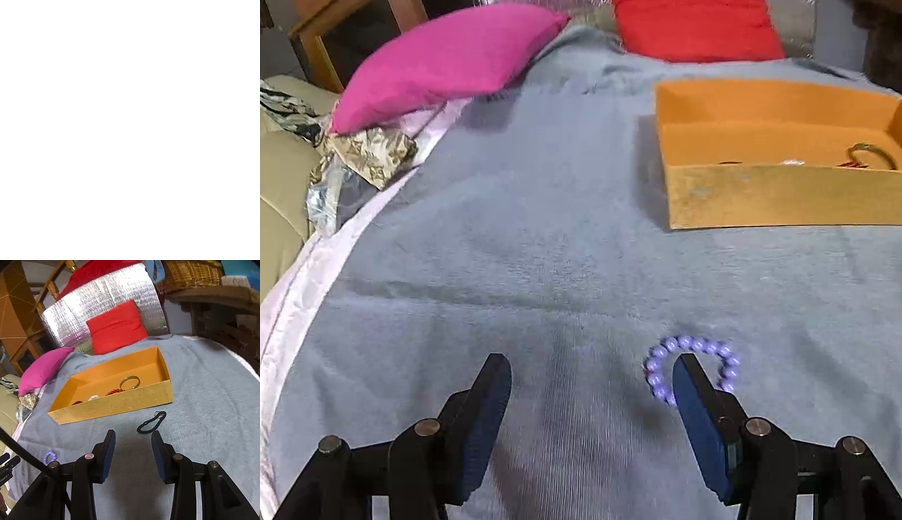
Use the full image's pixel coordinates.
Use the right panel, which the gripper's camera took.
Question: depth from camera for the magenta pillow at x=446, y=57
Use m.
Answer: 0.404 metres

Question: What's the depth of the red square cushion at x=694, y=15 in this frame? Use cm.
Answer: 62.7 centimetres

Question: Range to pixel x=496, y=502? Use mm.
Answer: 168 millimetres

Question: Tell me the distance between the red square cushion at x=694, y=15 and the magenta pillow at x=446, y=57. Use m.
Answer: 0.580 metres

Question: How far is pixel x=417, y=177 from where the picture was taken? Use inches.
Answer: 18.4 inches

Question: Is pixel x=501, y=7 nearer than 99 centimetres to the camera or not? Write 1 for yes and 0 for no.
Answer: 1

